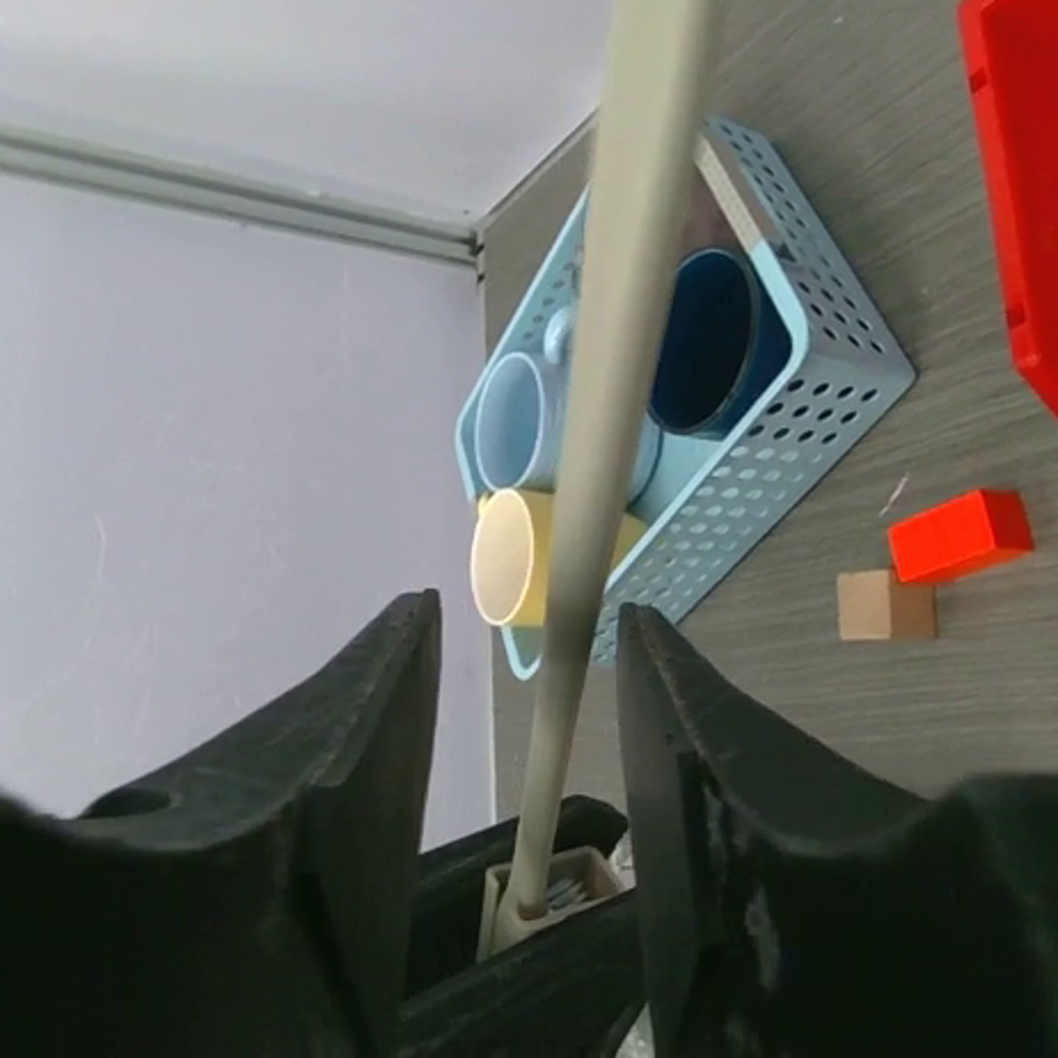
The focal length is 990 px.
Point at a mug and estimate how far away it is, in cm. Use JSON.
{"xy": [511, 525], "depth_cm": 58.2}
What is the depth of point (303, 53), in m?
0.696
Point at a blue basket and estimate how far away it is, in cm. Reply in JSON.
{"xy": [727, 484], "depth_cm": 47.7}
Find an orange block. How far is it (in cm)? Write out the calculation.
Position in the image: (962, 537)
Opposite edges: (894, 560), (1023, 514)
Apparent span = √((1023 − 894)² + (560 − 514)²) = 137 px
Actual span ≈ 5.5 cm
Distance = focal length × actual span / apparent span = 990 × 5.5 / 137 = 39.7 cm
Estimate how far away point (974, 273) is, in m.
0.435
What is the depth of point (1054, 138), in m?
0.349
